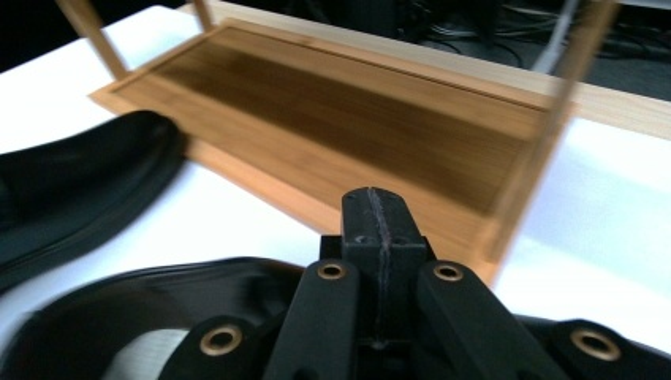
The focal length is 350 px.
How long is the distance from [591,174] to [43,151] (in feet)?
1.341

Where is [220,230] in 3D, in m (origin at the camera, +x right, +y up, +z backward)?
(-0.088, -0.031, -0.264)

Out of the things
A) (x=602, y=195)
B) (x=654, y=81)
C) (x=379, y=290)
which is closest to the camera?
(x=379, y=290)

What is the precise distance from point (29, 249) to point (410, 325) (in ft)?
0.896

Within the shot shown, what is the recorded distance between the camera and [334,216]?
0.816 ft

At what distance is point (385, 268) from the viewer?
0.078m

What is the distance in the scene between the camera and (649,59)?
1.570 m

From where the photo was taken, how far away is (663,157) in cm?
26.4

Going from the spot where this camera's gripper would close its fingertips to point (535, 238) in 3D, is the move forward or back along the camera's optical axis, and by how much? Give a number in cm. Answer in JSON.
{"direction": "forward", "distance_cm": 11.9}

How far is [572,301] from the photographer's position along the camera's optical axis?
0.664 ft

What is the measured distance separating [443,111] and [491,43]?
58.03 inches

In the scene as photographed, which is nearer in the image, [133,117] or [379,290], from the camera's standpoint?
[379,290]

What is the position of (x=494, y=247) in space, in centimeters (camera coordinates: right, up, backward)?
(10.2, -3.7, -22.0)

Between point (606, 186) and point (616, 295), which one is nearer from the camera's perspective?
point (616, 295)

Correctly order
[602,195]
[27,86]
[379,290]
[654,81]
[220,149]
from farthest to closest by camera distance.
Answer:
[654,81] > [27,86] > [220,149] > [602,195] > [379,290]

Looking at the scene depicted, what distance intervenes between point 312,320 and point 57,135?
444mm

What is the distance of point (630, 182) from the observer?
0.827 feet

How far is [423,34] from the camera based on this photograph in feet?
6.119

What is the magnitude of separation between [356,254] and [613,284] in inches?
8.37

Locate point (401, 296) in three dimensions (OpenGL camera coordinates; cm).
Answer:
(1.5, -2.5, -7.9)

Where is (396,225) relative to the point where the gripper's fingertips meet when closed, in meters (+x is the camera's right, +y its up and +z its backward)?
(0.006, -0.002, 0.027)

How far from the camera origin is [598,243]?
0.225 metres

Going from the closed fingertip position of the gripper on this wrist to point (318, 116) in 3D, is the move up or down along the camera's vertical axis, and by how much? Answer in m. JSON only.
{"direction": "up", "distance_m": 0.078}

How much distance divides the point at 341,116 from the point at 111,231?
218mm

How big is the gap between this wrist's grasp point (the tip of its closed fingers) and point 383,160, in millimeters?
180

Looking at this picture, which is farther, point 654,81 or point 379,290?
point 654,81

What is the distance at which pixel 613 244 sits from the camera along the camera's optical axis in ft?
0.732
